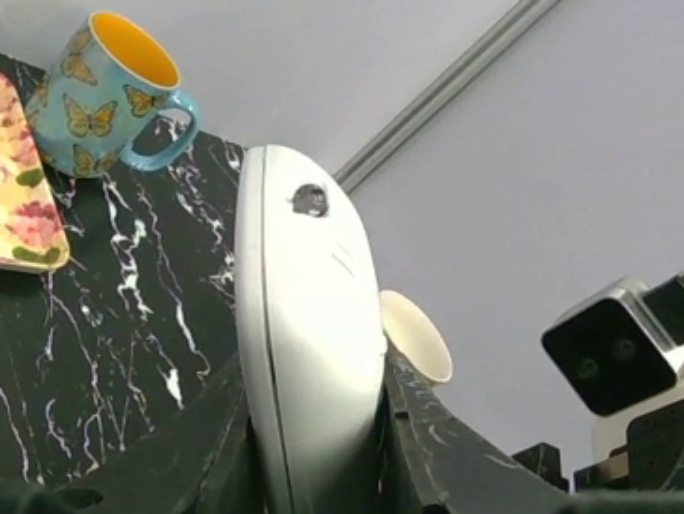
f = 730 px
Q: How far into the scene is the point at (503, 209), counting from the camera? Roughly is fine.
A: About 91 cm.
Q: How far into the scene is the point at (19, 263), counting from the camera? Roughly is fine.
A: About 49 cm.
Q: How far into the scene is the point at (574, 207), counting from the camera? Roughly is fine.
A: About 86 cm.
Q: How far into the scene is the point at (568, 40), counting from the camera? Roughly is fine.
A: About 90 cm.
